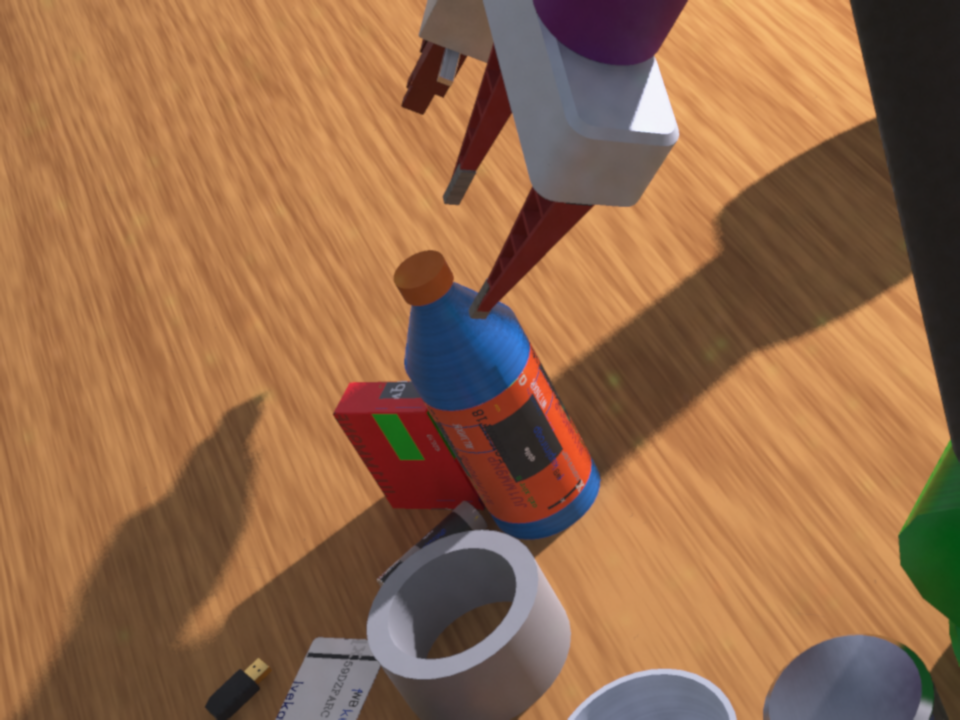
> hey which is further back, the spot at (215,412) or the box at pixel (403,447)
spot at (215,412)
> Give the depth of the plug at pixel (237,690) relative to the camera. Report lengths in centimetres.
110.8
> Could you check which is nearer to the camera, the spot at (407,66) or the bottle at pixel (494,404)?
bottle at pixel (494,404)
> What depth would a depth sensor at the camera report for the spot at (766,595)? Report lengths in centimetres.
101.2
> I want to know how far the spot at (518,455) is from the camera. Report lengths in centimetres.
106.8
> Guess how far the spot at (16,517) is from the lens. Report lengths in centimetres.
133.6
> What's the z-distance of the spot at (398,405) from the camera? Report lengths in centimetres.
110.9
